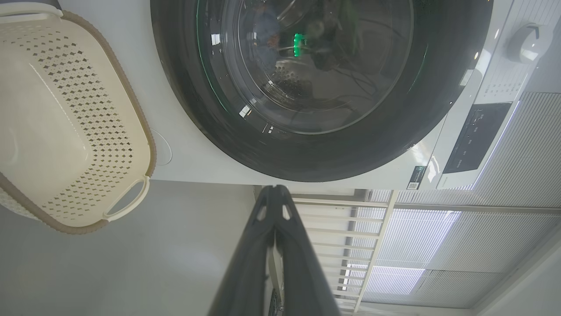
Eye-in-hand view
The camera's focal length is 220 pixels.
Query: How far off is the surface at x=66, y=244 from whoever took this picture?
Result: 37 cm.
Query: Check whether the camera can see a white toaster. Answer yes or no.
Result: No.
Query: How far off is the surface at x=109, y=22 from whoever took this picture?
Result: 34 cm.
